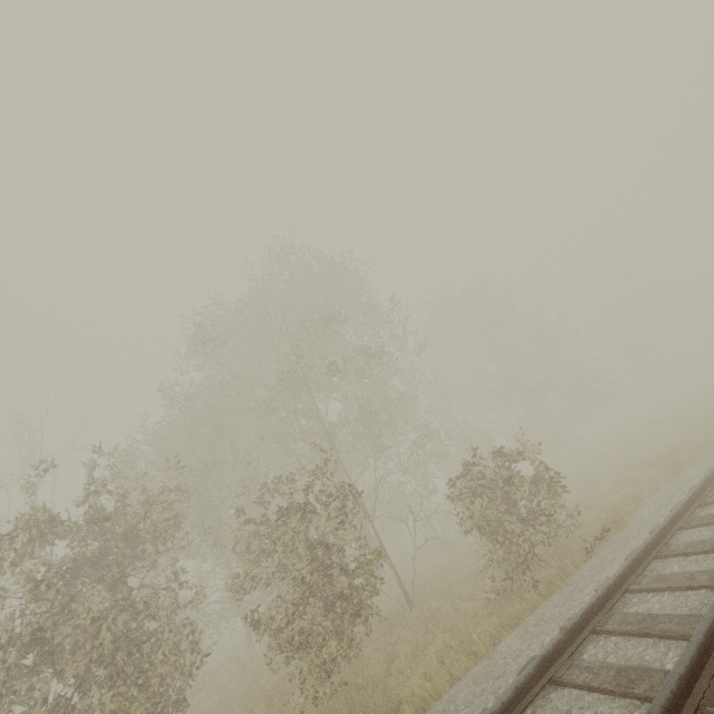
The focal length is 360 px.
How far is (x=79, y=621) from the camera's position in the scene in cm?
678

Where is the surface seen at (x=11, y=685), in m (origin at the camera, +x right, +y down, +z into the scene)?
(-5.96, 5.67, 6.16)

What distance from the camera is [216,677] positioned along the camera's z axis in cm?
1355

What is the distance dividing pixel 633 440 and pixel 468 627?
18451 millimetres

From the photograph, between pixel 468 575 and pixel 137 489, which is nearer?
pixel 137 489

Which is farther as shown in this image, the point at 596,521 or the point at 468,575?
the point at 468,575

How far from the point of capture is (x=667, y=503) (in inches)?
316

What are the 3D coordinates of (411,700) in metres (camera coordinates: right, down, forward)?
(0.87, 5.49, 5.71)

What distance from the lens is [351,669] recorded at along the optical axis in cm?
777

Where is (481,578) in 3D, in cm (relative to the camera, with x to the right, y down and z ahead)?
(345, 614, 990)

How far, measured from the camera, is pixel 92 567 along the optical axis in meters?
7.80

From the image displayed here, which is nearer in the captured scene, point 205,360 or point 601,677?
point 601,677

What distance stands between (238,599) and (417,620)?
4.69 metres

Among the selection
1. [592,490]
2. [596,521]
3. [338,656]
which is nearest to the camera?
[338,656]

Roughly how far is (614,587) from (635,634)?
3.44ft

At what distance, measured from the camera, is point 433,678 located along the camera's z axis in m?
5.69

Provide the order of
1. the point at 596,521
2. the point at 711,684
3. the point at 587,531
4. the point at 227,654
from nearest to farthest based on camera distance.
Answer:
1. the point at 711,684
2. the point at 587,531
3. the point at 596,521
4. the point at 227,654

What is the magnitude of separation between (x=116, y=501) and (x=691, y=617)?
10.3 meters

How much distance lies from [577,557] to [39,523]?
11.4m

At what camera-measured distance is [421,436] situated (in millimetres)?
18625

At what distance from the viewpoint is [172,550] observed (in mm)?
14953

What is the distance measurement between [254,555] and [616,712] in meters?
6.85

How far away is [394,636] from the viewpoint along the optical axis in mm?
9047
